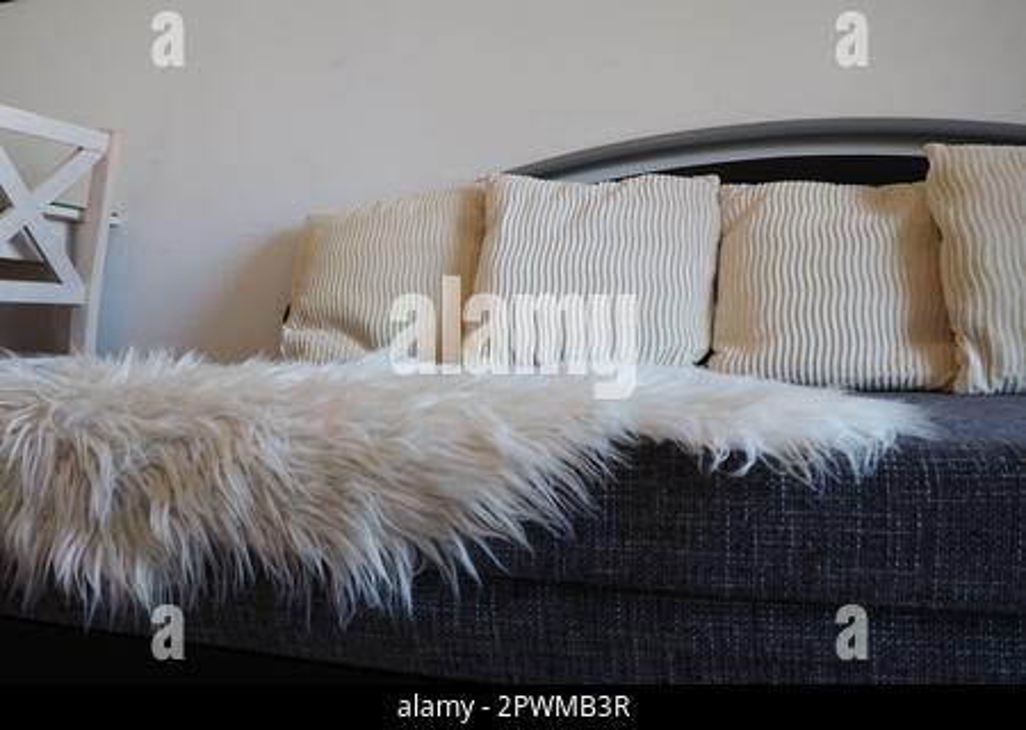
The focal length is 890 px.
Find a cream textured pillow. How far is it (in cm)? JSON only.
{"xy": [609, 252], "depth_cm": 154.7}
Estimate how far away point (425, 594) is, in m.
0.989
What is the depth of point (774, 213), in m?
1.523
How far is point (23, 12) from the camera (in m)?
2.155
